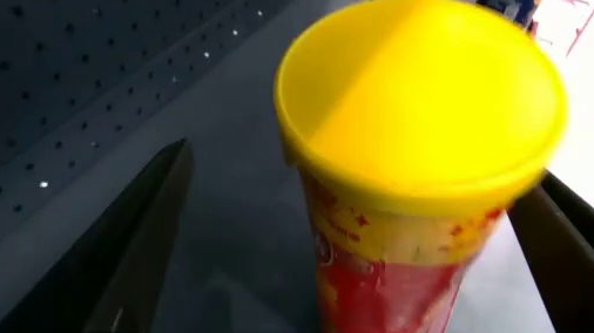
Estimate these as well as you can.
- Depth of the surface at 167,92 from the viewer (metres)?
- 0.392 m
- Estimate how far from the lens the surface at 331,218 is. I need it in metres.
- 0.112 m
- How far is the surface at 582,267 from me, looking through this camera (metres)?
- 0.080 m
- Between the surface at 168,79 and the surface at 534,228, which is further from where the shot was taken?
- the surface at 168,79
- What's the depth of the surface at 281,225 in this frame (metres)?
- 0.304 m
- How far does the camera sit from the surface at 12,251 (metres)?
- 0.295 m
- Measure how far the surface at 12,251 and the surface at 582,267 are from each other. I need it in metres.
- 0.352 m
